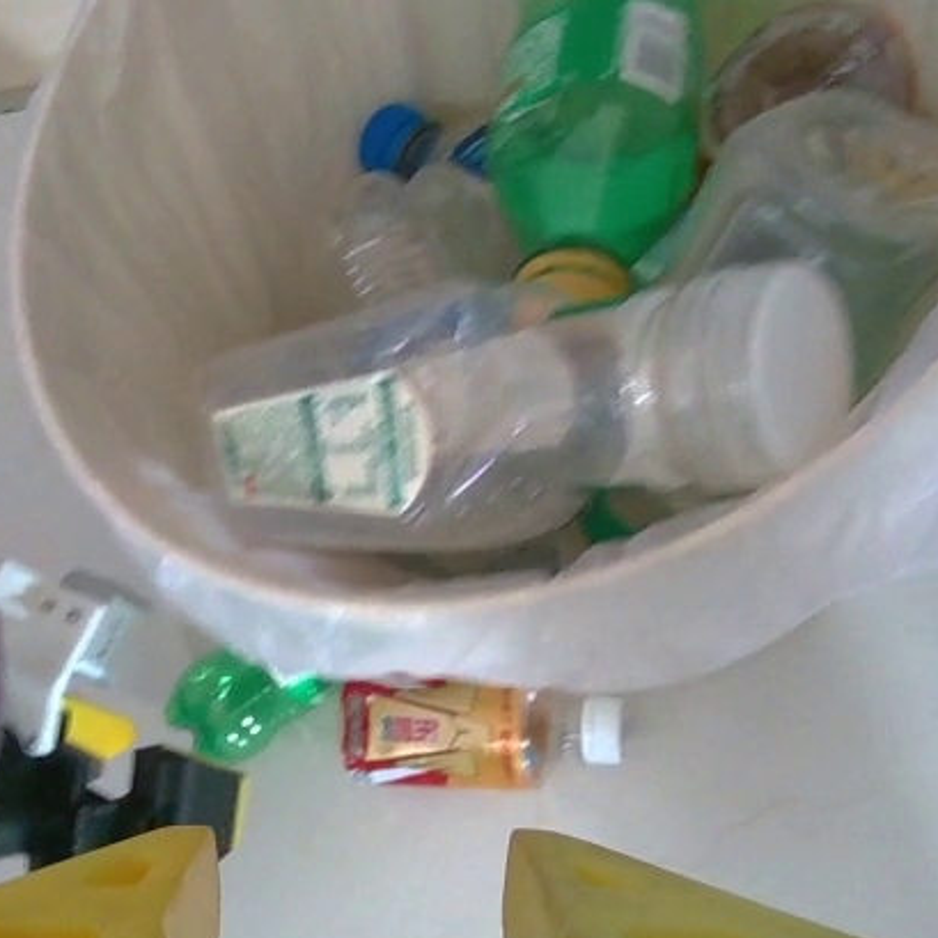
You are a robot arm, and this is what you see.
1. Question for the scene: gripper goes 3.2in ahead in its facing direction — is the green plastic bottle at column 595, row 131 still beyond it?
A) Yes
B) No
A
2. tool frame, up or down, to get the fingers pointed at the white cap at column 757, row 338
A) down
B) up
B
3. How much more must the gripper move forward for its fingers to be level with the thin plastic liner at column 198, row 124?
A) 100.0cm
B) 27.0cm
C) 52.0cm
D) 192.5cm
B
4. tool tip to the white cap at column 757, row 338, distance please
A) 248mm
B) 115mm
B
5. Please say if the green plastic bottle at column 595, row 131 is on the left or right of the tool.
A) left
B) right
B
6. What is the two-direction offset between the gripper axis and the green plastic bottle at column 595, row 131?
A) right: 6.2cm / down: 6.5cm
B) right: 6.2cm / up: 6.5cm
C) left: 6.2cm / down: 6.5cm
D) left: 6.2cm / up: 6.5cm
B
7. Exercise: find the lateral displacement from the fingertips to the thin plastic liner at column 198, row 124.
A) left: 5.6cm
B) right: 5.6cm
A
